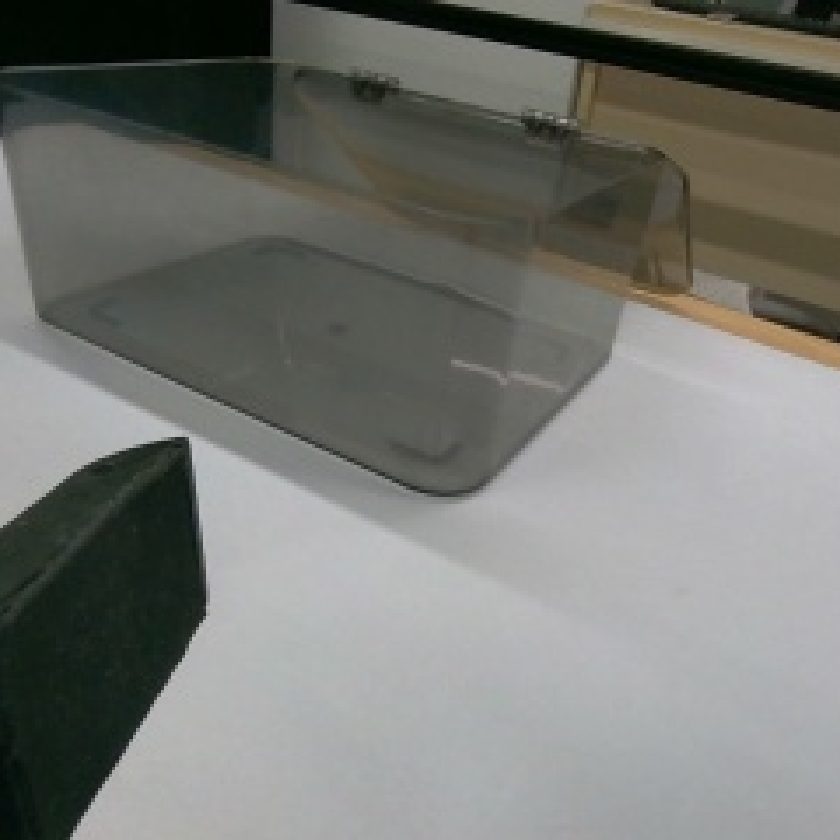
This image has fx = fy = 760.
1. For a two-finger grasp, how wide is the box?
around 9.9 inches
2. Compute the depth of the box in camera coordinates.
around 9.0 inches
